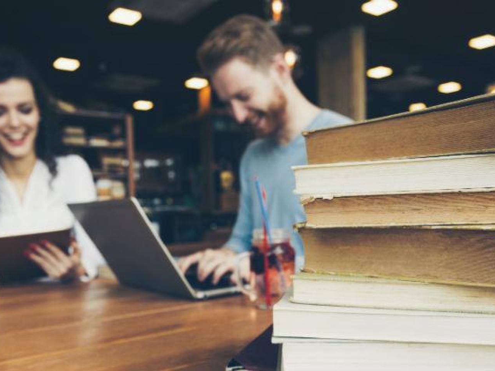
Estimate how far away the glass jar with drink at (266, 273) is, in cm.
98.6
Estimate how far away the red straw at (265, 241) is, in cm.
95.8
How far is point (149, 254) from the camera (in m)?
1.078
